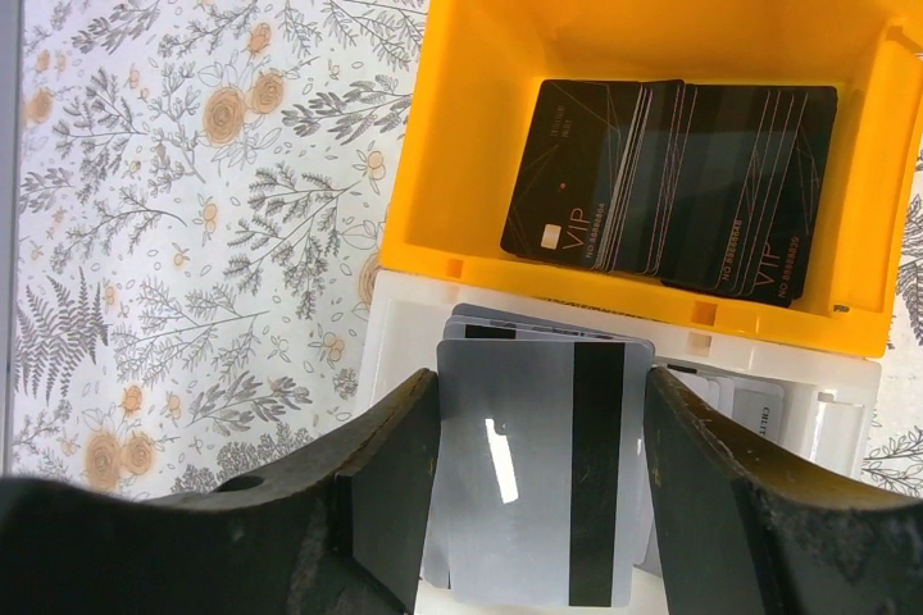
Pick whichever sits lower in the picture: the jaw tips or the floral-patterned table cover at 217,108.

The jaw tips.

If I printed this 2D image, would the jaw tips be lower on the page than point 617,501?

No.

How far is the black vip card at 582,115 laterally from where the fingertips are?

Right 1.8 centimeters.

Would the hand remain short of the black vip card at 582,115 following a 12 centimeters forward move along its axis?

Yes.

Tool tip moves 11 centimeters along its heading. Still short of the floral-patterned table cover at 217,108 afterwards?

Yes.

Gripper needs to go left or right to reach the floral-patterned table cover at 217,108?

Left.

